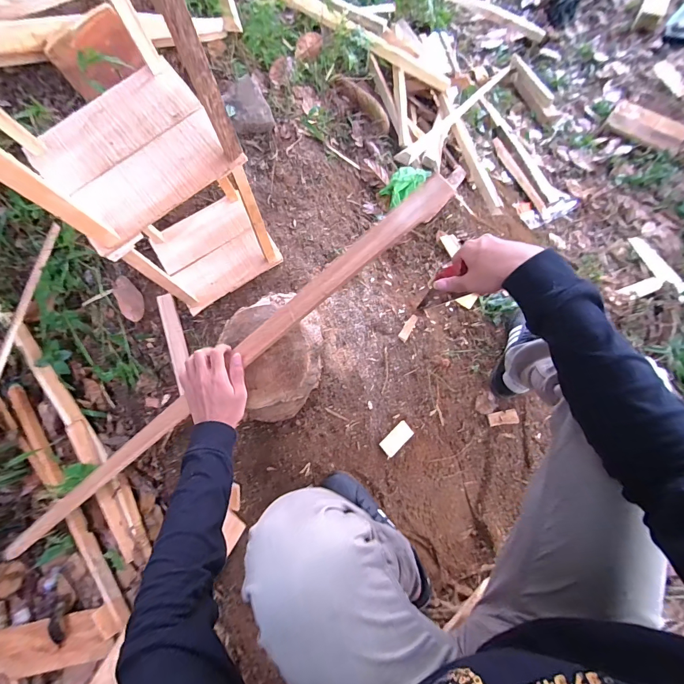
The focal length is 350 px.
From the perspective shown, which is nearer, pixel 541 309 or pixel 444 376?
pixel 541 309

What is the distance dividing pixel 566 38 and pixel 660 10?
51.8cm

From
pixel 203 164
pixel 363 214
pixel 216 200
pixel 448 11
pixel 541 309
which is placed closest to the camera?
pixel 541 309

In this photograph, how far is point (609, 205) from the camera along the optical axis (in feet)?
4.506

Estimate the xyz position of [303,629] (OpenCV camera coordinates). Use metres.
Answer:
(-0.028, 0.211, 0.254)

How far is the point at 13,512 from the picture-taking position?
0.942 metres

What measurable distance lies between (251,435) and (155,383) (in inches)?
11.24

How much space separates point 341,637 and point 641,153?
6.567ft

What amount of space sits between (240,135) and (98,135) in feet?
1.479

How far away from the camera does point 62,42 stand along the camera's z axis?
766 millimetres

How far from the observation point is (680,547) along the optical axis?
26.4 cm

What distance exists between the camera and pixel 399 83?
1.160m

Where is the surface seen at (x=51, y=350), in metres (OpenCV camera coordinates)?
(-0.736, 0.021, 0.877)

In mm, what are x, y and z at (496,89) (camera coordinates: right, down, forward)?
(647, -1055, 1448)

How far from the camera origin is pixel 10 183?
0.331 m

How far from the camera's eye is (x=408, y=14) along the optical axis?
5.092 feet

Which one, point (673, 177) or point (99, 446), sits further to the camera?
point (673, 177)

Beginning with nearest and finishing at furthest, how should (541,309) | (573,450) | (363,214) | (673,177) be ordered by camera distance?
1. (541,309)
2. (573,450)
3. (363,214)
4. (673,177)

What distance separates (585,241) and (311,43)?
1111 mm

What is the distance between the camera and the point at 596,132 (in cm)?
148.7

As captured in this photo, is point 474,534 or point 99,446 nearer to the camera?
point 474,534

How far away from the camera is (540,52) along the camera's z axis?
1674mm

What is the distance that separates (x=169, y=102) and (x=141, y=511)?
85.3 centimetres
